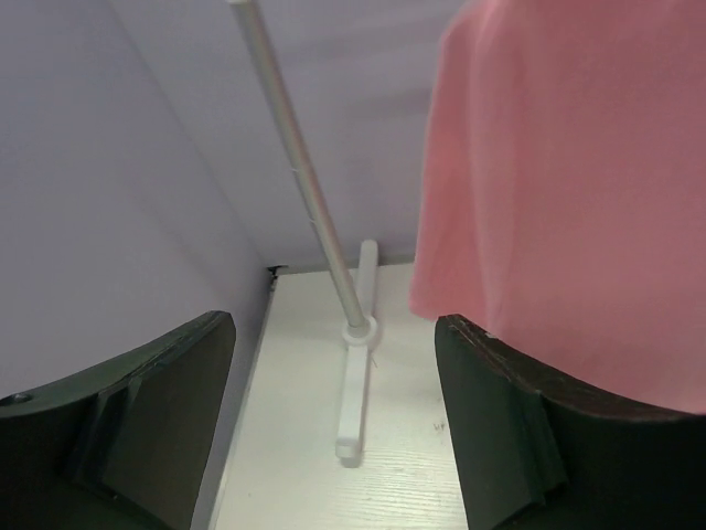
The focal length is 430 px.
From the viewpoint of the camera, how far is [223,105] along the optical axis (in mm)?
593

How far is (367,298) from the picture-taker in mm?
700

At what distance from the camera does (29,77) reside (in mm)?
393

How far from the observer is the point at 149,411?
0.089 metres

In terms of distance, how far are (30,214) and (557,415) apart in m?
0.454

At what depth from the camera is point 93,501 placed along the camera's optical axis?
7.2 centimetres

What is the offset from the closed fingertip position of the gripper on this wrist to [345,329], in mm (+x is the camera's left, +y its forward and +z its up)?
(-1, 502, -70)

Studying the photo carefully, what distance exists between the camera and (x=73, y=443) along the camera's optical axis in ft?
0.212

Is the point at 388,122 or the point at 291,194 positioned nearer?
the point at 388,122

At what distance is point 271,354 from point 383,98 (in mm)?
420

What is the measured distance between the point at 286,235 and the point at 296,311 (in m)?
0.141

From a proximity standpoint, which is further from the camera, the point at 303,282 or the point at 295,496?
the point at 303,282

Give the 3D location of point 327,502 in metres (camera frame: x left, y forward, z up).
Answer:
(0.027, 0.524, -0.283)

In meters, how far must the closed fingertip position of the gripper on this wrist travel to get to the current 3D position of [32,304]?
0.355

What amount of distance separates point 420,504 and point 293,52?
56.9cm

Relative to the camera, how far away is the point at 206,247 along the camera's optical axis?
64.8 centimetres

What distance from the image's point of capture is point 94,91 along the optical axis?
1.527 feet

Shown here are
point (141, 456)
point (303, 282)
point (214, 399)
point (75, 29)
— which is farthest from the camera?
point (303, 282)

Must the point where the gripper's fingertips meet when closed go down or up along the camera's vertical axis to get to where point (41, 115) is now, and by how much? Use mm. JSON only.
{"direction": "up", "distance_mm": 164}

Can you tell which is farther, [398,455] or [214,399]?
[398,455]

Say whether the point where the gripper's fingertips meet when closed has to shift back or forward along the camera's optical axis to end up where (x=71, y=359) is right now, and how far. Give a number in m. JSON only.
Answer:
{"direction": "forward", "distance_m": 0.257}

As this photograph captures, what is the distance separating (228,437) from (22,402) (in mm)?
612

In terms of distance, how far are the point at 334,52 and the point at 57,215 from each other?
1.196ft

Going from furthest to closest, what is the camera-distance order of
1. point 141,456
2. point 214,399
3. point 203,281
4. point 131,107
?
point 203,281 > point 131,107 > point 214,399 > point 141,456

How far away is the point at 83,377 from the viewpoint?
0.087m

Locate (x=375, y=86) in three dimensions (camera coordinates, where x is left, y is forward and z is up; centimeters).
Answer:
(-3.5, 56.3, 24.2)

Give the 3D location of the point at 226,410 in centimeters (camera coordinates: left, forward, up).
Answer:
(18.2, 64.0, -20.6)
